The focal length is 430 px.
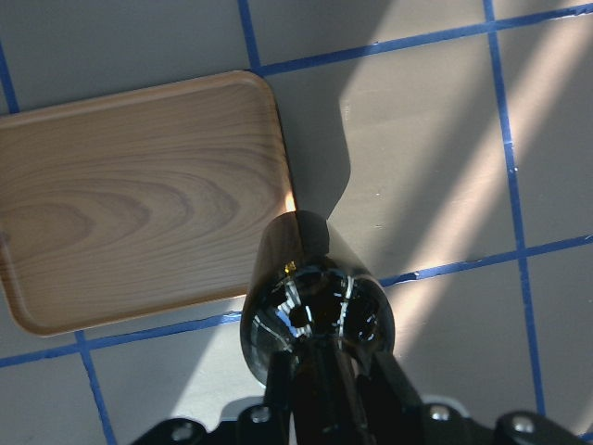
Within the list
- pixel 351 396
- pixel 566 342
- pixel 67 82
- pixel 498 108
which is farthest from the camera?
pixel 566 342

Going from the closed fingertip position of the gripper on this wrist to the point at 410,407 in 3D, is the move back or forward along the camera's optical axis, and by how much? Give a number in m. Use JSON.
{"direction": "back", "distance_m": 0.043}

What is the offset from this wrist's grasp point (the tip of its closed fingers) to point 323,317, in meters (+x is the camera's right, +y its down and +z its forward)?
(-0.002, -0.018, 0.018)

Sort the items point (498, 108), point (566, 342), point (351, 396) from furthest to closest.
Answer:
point (566, 342)
point (498, 108)
point (351, 396)

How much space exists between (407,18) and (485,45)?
0.09m

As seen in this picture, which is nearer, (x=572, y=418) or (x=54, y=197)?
(x=54, y=197)

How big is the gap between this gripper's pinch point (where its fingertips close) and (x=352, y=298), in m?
0.04

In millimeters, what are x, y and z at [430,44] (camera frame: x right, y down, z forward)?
(132, -179, 434)

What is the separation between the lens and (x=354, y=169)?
448mm

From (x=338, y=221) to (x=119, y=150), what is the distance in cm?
23.4

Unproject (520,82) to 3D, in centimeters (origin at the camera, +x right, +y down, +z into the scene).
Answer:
(22.8, -14.4, 44.5)

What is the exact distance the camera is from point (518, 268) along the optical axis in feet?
1.55

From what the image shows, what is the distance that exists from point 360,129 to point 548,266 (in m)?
0.26

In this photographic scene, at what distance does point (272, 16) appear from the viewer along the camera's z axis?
1.385 ft

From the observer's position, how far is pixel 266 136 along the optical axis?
43.3 cm

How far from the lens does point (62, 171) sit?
42.9 cm

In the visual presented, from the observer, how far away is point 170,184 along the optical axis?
436mm

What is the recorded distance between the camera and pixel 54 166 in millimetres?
428

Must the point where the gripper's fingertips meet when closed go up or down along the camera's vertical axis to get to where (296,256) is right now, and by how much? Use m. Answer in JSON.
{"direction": "up", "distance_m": 0.042}

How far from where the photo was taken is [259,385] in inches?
18.78

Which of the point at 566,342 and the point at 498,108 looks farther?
the point at 566,342

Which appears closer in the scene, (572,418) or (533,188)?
(533,188)

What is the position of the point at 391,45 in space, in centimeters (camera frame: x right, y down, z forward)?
(9.2, -17.7, 43.2)

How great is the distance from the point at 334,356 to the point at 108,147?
0.36 meters

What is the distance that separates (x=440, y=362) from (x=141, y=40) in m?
0.47

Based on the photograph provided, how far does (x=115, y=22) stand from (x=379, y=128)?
0.28 metres

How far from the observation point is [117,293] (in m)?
0.45
